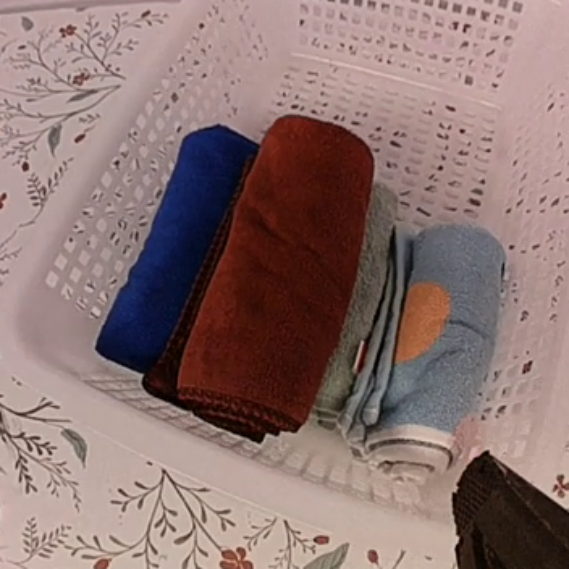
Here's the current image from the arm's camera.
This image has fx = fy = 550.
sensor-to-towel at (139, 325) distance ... 10.7 inches
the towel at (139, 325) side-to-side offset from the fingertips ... 1.6 inches to the left
